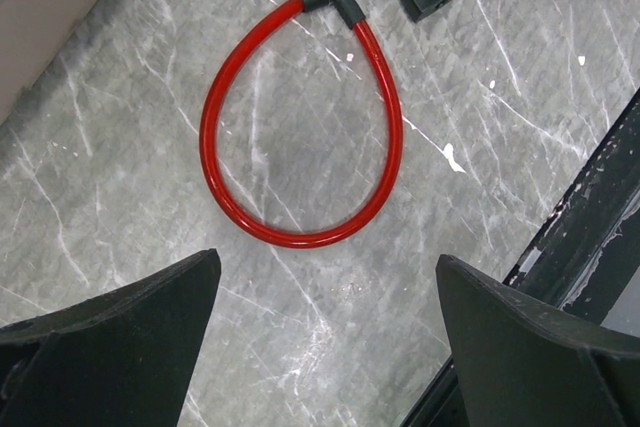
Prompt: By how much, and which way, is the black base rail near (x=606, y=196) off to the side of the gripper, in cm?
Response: With respect to the gripper tips, the lateral displacement of the black base rail near (x=606, y=196) is 28.6 centimeters to the right.

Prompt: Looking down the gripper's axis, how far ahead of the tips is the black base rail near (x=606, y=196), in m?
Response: The axial distance from the jaws to the black base rail near (x=606, y=196) is 0.194 meters.

